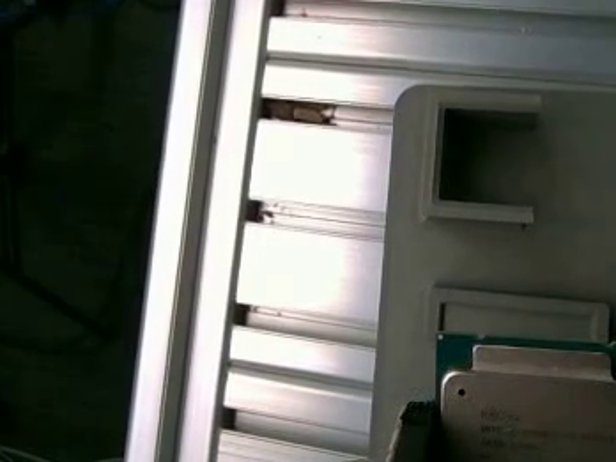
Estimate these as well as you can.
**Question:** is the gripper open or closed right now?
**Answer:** It looks closed on the metal-lidded chip at the bottom right, though only part of the gripper is in view.

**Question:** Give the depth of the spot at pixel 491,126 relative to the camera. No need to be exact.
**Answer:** 23 centimeters

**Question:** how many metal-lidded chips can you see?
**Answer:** There is one, at the bottom right.

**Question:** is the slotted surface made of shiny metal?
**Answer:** Yes, it looks like bare, shiny metal profile.

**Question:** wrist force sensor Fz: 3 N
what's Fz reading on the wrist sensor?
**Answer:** 3 N

